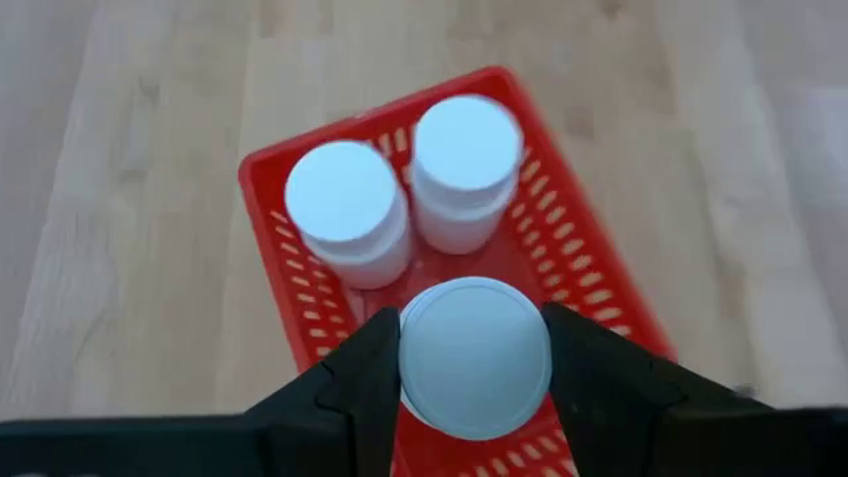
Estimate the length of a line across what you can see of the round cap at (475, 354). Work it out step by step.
Actual size ~ 4.0 cm
Edge pixels: (475, 277), (475, 439)
Size in the image = 439 - 277 = 162 px
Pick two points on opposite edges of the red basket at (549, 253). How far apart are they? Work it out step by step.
Actual size ~ 11.9 cm
Edge pixels: (282, 318), (589, 207)
Size in the image = sqrt((589 - 282)**2 + (318 - 207)**2) = 326 px
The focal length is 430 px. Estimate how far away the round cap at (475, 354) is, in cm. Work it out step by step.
Distance = focal length * actual size / size in the image = 430 * 4.0 / 162 = 10.6 cm
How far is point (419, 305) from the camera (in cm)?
10.8
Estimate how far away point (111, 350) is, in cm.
20.7
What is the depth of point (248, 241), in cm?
22.3
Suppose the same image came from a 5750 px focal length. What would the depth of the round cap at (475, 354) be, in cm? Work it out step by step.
Distance = focal length * actual size / size in the image = 5750 * 4.0 / 162 = 142.0 cm
